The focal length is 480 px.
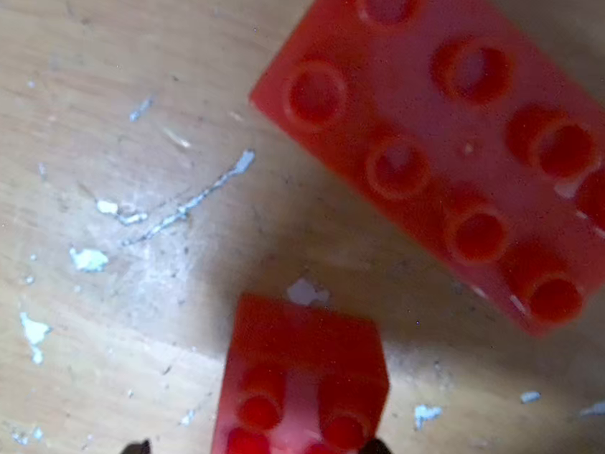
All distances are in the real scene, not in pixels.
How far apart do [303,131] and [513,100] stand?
30 mm

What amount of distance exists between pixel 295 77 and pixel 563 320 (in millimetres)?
56

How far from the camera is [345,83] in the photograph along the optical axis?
7.2 cm

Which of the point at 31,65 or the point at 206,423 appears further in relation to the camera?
the point at 206,423

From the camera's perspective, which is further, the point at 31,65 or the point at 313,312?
the point at 313,312

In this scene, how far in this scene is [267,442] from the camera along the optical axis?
0.098 meters

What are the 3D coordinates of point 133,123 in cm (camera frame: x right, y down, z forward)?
(-3.5, -2.0, 9.3)

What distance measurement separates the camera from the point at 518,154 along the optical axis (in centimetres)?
7.5

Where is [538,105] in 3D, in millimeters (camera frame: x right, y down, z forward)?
(33, -17, 74)

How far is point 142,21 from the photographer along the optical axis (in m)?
0.085

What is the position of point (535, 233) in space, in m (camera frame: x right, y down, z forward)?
(0.036, 0.001, 0.081)

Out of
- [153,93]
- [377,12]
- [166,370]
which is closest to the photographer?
[377,12]

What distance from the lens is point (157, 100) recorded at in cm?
9.1

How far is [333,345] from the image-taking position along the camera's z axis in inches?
3.92

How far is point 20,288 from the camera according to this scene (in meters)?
0.108

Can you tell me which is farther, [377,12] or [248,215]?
[248,215]

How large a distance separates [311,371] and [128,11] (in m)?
0.072

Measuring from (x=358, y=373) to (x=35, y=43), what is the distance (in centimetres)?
8.6

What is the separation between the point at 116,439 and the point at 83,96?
0.275 ft

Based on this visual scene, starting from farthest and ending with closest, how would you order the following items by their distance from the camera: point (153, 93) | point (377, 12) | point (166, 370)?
point (166, 370) → point (153, 93) → point (377, 12)

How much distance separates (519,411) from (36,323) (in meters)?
0.115

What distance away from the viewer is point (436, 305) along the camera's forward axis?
0.110 meters

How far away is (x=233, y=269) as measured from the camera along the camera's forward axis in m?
0.106
